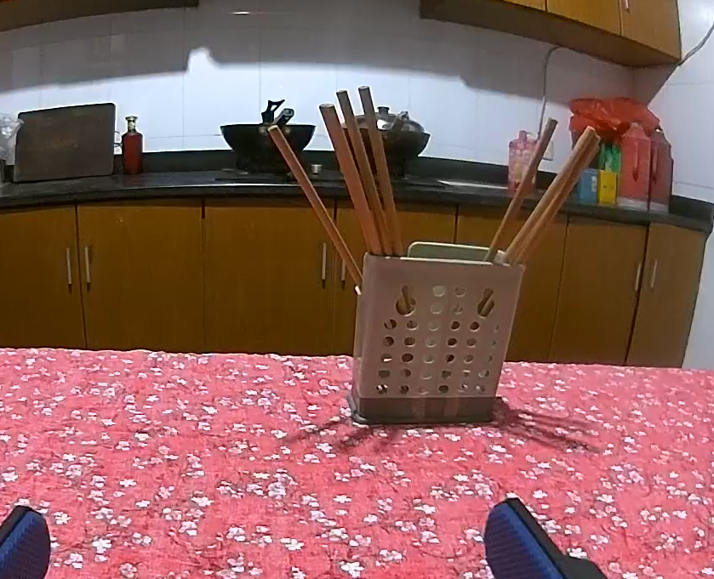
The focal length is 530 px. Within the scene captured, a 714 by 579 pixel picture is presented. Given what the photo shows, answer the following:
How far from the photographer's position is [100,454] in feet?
1.127

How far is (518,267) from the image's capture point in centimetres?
42.1

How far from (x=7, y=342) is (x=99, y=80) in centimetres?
109.5

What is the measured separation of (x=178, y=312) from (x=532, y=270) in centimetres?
115.6

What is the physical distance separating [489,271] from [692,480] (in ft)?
0.849

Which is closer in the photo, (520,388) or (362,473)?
(362,473)

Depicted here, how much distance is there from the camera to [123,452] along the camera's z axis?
0.350 metres

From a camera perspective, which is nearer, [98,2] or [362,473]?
[362,473]

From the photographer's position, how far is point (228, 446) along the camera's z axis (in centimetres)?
38.0

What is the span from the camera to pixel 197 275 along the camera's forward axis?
1.497m

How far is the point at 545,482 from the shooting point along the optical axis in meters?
0.365

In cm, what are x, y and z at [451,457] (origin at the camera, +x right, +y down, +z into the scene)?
(7.7, 12.9, 39.3)

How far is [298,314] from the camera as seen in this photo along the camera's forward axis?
159.0 cm

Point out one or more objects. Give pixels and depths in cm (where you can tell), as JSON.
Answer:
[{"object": "wok", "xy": [268, 134]}, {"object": "red flowered cloth", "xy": [237, 485], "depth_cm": 33.2}, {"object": "cutting board", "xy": [64, 141], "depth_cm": 176.9}, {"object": "beige perforated utensil holder", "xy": [432, 349], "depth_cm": 43.0}]

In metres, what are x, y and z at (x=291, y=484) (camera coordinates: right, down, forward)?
(-0.043, 0.133, 0.342)

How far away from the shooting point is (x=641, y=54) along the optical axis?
6.428 feet

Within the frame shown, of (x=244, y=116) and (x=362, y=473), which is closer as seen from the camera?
(x=362, y=473)

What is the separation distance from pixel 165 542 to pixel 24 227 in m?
1.438
